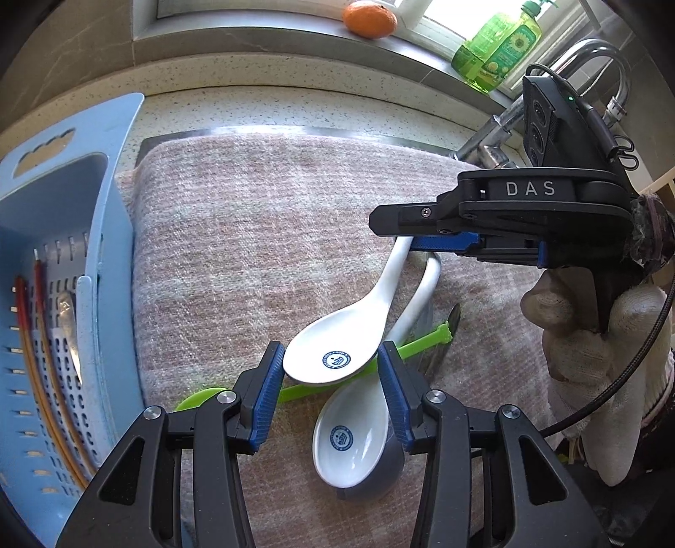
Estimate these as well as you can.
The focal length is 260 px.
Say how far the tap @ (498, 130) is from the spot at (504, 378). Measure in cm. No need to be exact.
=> Measured in 3D, the distance from the tap @ (498, 130) to the spot at (504, 378) is 28 centimetres.
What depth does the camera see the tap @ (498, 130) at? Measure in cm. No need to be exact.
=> The range from the camera to the tap @ (498, 130) is 23 centimetres.
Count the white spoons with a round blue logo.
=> Two white spoons
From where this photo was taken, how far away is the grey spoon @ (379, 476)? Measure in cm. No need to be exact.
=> The grey spoon @ (379, 476) has a depth from the camera of 12 centimetres.
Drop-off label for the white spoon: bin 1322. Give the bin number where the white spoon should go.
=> The white spoon should go in bin 1322.
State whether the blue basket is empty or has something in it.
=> The blue basket has some utensils in it.
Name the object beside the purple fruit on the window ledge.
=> The fruit is orange, not purple; a bottle is beside it
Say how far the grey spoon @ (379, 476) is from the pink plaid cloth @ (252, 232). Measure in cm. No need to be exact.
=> Measured point to point, the grey spoon @ (379, 476) and the pink plaid cloth @ (252, 232) are 17 centimetres apart.
